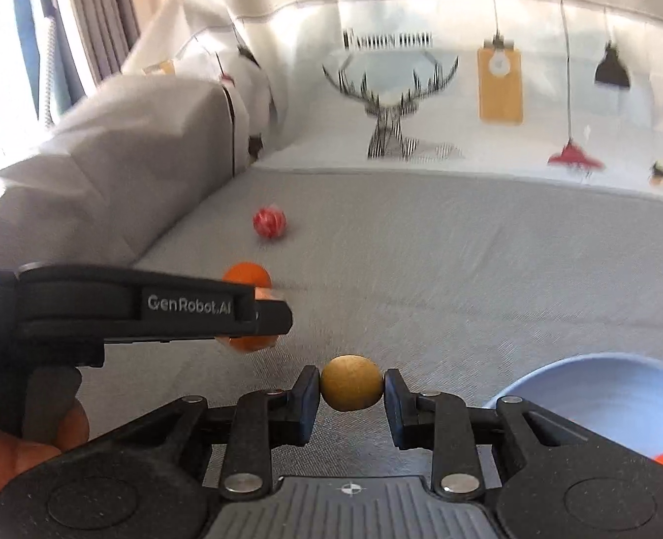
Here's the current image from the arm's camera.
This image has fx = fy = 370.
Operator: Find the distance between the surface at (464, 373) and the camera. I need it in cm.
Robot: Roughly 20.5 cm
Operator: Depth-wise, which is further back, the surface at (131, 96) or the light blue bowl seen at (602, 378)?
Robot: The surface at (131, 96)
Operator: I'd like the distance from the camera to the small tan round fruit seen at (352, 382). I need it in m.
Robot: Roughly 0.126 m
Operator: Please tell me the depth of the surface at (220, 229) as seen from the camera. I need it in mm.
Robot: Roughly 374 mm
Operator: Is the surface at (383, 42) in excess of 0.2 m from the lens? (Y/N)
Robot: Y
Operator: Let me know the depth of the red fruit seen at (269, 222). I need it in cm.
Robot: Roughly 33.6 cm
